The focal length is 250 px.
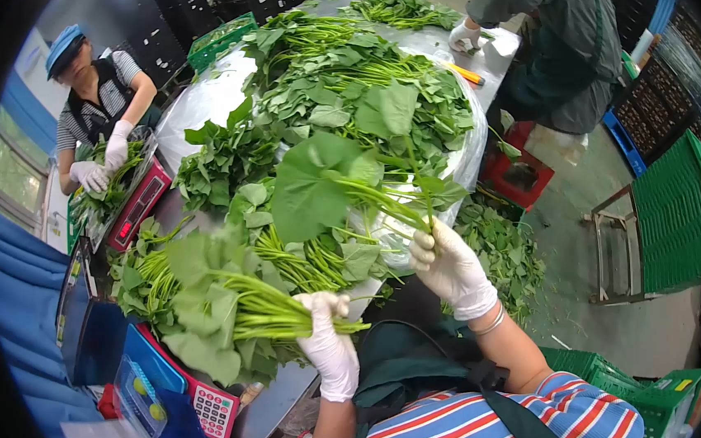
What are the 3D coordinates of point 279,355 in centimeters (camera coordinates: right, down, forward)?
(-11.0, 20.5, 33.4)

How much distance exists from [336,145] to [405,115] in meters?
0.06

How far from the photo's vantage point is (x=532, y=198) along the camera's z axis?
1.12 metres

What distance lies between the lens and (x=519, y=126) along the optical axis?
0.88 m

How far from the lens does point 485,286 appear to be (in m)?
0.27

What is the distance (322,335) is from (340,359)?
3.7 cm

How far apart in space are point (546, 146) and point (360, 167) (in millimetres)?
970

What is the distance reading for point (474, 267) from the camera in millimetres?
265

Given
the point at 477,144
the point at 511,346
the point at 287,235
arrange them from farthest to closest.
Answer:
1. the point at 477,144
2. the point at 511,346
3. the point at 287,235

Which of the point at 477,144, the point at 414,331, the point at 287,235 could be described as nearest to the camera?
the point at 287,235

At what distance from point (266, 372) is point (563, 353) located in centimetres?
118.6

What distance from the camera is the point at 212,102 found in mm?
744

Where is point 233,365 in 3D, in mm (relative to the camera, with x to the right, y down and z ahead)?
(-118, 144, 201)

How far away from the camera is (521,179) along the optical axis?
1298mm

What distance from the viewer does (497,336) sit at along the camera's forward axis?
0.28 m

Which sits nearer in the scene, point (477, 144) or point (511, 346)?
point (511, 346)

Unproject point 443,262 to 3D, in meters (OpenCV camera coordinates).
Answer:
(0.112, 0.053, 0.291)

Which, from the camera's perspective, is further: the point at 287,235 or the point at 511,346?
the point at 511,346

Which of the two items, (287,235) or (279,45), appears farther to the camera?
(279,45)

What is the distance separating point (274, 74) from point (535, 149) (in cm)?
98.5

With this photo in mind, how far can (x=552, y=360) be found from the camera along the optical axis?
2.467 ft

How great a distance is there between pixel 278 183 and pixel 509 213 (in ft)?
4.07

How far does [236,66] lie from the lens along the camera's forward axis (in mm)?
830
